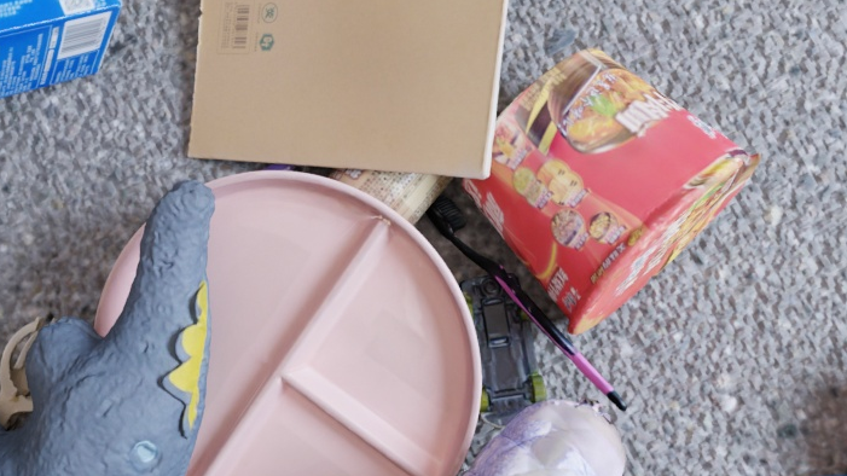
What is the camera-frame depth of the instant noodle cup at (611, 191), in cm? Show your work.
Opposite edges: (569, 333), (749, 153)
Real size across the line of sight ≈ 14.3 cm
Size in the image = √((749 − 569)² + (333 − 153)²) = 255 px
Focal length ≈ 1110 px
Distance = focal length × real size ÷ size in the image = 1110 × 14.3 ÷ 255 = 62.2 cm
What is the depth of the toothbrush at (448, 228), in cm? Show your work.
Opposite edges: (437, 198), (622, 411)
Real size across the line of sight ≈ 16.0 cm
Size in the image = √((622 − 437)² + (411 − 198)²) = 282 px
Distance = focal length × real size ÷ size in the image = 1110 × 16.0 ÷ 282 = 63.0 cm
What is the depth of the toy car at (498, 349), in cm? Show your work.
Opposite edges: (485, 274), (508, 420)
Real size across the line of sight ≈ 8.8 cm
Size in the image = √((508 − 485)² + (420 − 274)²) = 148 px
Distance = focal length × real size ÷ size in the image = 1110 × 8.8 ÷ 148 = 66.0 cm
